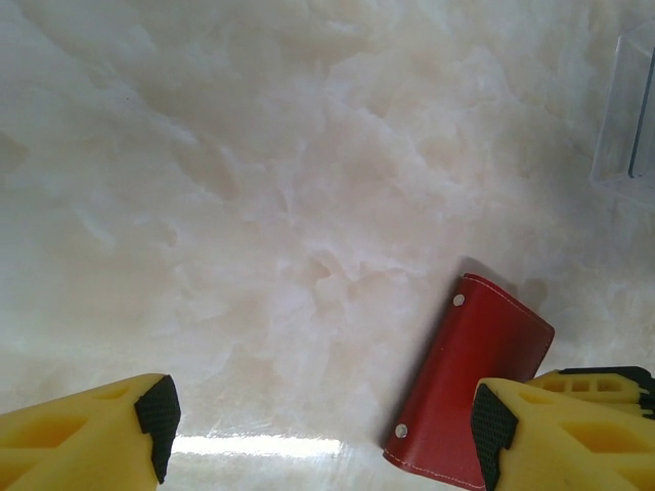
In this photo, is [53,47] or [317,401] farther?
[317,401]

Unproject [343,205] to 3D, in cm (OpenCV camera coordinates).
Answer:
(1.0, -2.0, 18.6)

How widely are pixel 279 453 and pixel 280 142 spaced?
0.457 ft

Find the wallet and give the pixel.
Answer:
(471, 388)

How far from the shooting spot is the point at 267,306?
6.85 inches

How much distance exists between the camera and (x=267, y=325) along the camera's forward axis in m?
0.175

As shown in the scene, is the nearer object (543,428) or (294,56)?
(543,428)

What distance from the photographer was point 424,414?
20.1 cm

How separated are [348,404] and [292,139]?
0.422 feet

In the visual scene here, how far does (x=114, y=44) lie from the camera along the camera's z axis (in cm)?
13.9

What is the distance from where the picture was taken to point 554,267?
0.261 m

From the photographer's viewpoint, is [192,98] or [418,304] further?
[418,304]

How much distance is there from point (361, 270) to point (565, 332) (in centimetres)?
17.4

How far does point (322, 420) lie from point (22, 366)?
0.125 meters

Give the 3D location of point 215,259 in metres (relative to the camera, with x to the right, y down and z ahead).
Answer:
(-0.042, 0.004, 0.162)

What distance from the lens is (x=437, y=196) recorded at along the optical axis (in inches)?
8.28

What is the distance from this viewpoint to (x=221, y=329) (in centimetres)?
16.6

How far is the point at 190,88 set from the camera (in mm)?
152
